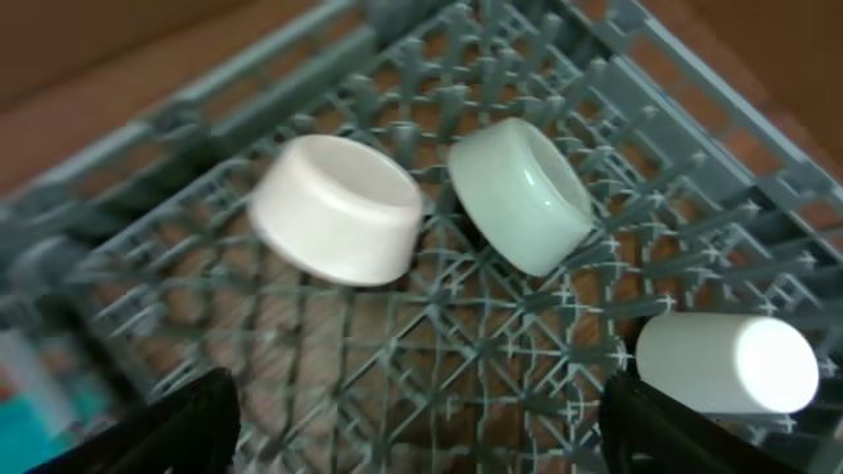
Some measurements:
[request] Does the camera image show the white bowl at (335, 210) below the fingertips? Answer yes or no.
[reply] No.
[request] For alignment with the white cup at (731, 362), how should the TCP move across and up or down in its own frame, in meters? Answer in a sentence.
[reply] The in-plane displacement from the gripper axis to the white cup at (731, 362) amounts to 0.189 m right and 0.105 m down.
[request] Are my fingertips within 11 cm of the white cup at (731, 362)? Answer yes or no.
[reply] No
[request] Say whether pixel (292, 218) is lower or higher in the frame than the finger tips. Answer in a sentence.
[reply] Pixel (292, 218) is higher in the frame.
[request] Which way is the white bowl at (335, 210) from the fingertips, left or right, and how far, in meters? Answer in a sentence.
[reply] Taken left-right from the claw, the white bowl at (335, 210) is located 0.049 m left.
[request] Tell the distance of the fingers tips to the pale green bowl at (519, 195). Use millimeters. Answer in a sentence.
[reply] The pale green bowl at (519, 195) is located 187 mm from the end effector's fingertips.
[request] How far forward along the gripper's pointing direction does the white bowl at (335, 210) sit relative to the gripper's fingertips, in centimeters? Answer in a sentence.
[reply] To be level with the white bowl at (335, 210), the gripper must still advance 16.0 cm.
